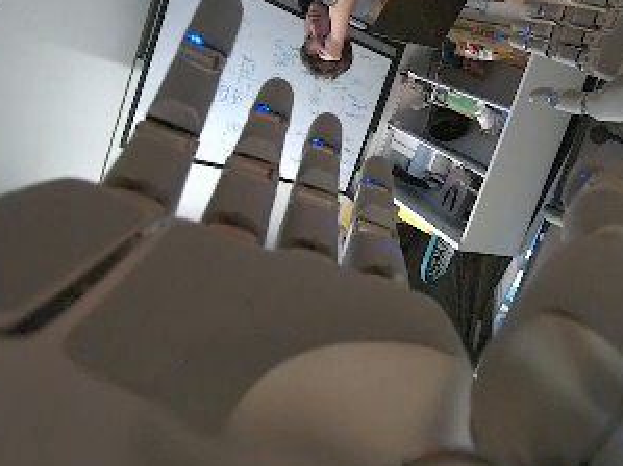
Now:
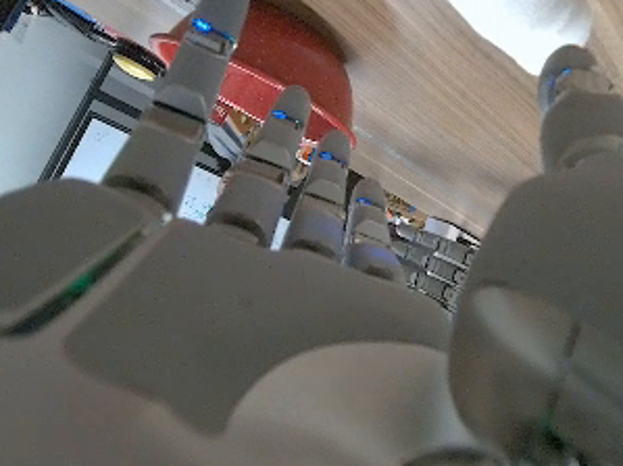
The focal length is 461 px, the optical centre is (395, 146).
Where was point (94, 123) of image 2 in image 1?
out of view
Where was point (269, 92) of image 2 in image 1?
out of view
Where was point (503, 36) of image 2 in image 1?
out of view
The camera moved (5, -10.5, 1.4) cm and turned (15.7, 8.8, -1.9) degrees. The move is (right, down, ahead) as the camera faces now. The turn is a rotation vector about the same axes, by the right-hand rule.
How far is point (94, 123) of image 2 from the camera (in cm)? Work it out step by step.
Match in image 1: out of view, so can't triangulate
Depth by eye ≈ 185.2 cm
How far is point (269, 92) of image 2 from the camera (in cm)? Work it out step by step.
Match in image 1: out of view, so can't triangulate
Depth by eye ≈ 41.2 cm
